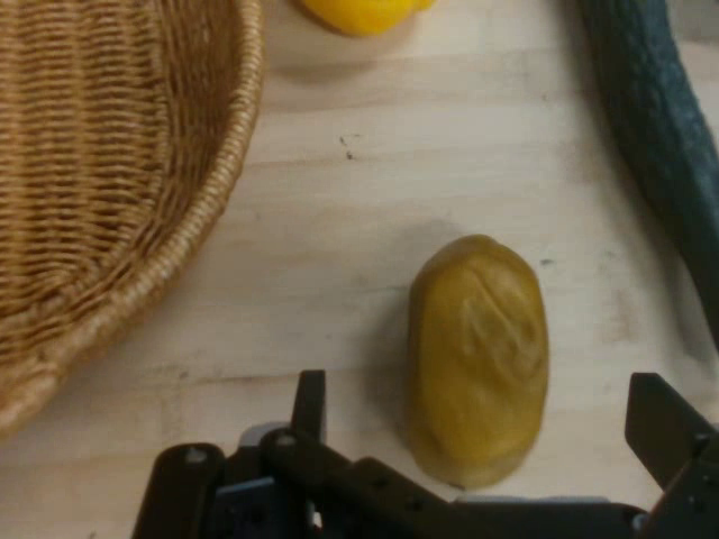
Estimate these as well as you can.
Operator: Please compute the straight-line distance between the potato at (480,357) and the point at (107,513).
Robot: Approximately 15.4 cm.
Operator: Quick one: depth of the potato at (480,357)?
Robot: Roughly 22.7 cm.
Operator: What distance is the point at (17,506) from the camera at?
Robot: It's about 26.0 cm away.
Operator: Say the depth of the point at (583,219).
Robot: The camera is 30.1 cm from the point at (583,219).
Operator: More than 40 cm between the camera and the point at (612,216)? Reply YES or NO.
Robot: NO
